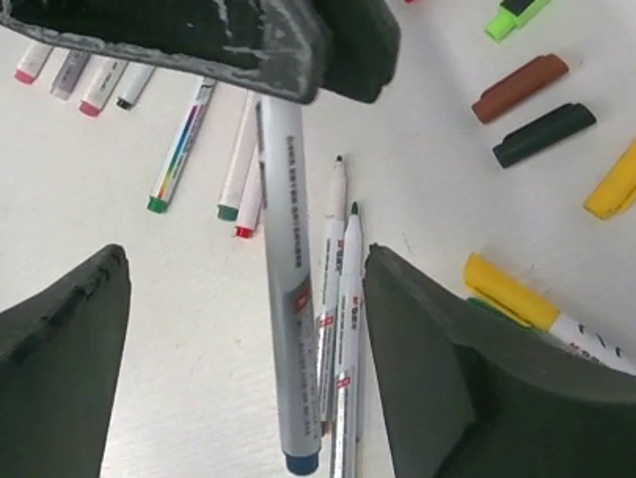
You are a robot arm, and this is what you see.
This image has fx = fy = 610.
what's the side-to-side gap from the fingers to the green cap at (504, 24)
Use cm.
About 11.7 centimetres right, I think.
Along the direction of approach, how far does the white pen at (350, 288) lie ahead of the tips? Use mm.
Looks like 63 millimetres.
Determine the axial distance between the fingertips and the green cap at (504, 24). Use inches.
Close to 6.1 inches.
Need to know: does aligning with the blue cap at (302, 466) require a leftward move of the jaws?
no
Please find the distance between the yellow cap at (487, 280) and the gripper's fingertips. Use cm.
That's about 15.0 centimetres.
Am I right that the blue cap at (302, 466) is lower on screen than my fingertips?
Yes.
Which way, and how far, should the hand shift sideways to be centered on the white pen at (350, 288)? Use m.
That's 0.046 metres right.
